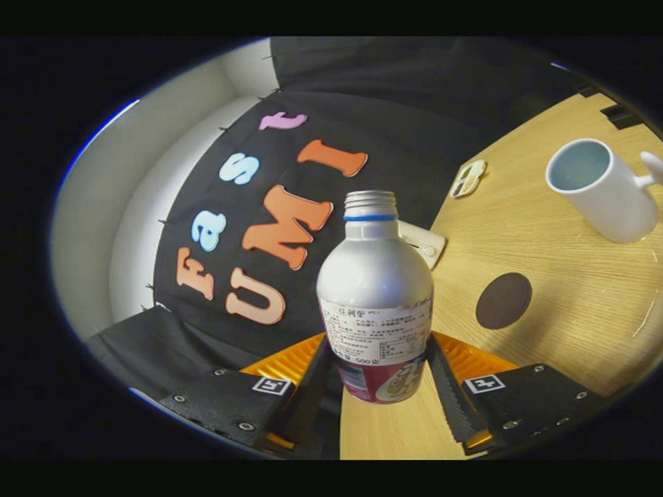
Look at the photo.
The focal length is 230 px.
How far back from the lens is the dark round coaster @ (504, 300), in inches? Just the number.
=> 7.0
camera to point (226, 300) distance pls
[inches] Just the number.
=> 35.4
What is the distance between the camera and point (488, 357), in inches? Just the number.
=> 3.2
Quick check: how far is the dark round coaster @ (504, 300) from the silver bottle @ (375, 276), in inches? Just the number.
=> 7.1
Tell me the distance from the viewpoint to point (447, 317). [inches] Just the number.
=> 11.0
